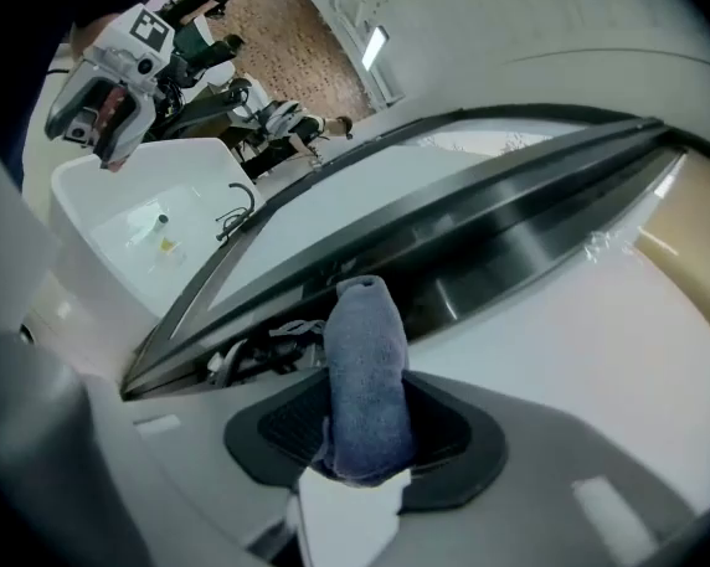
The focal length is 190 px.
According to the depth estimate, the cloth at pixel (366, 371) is 9.3 centimetres from the camera.
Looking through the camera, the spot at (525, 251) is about 14.5 centimetres away.
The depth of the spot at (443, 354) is 14.8 centimetres.
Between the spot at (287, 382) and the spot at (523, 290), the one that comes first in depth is the spot at (287, 382).
